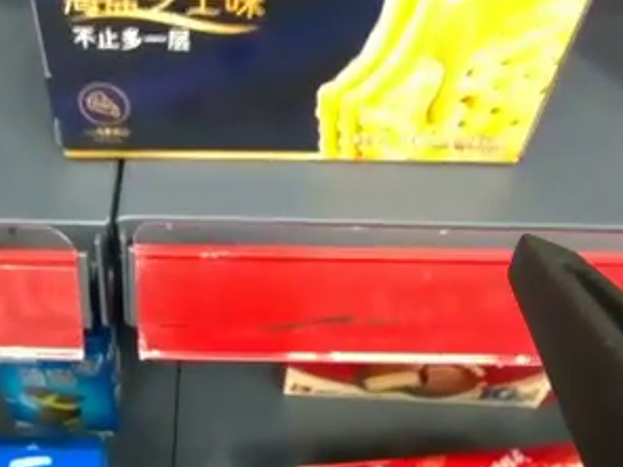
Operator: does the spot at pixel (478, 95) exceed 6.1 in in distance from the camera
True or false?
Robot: true
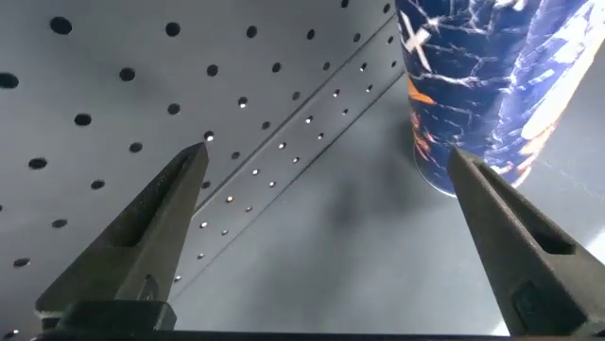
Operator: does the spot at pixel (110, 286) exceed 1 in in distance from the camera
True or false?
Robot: true
